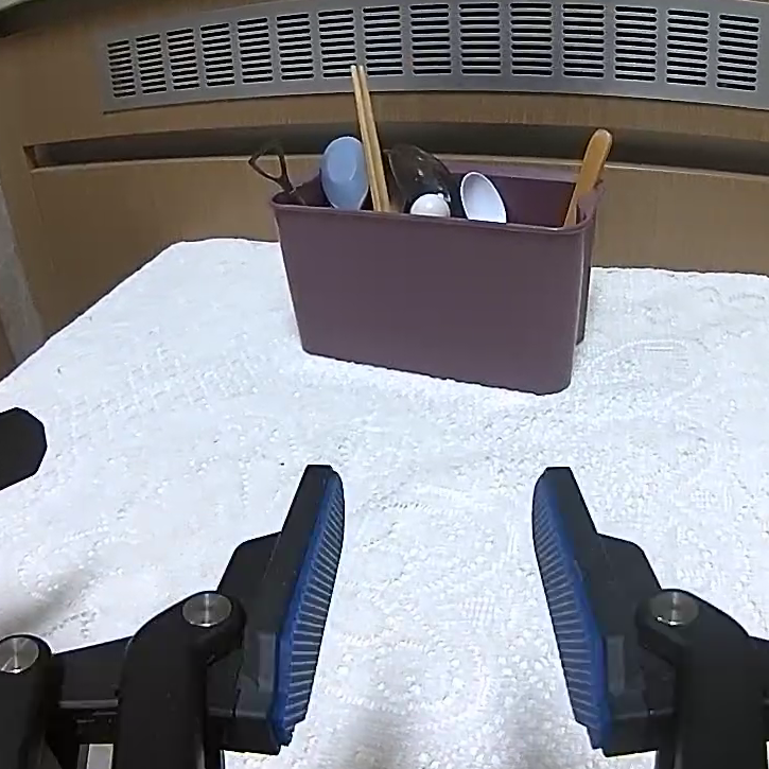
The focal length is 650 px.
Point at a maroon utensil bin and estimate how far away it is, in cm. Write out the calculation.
Location: (412, 293)
Edges: (281, 250), (588, 286)
Span in pixels = sqrt((588 - 281)^2 + (286 - 250)^2) = 309 px
Real span ≈ 18.1 cm
Depth = focal length * real span / span in pixels = 650 * 18.1 / 309 = 38.1 cm
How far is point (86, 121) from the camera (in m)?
0.568
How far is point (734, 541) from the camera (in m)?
0.264
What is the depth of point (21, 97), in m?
0.575
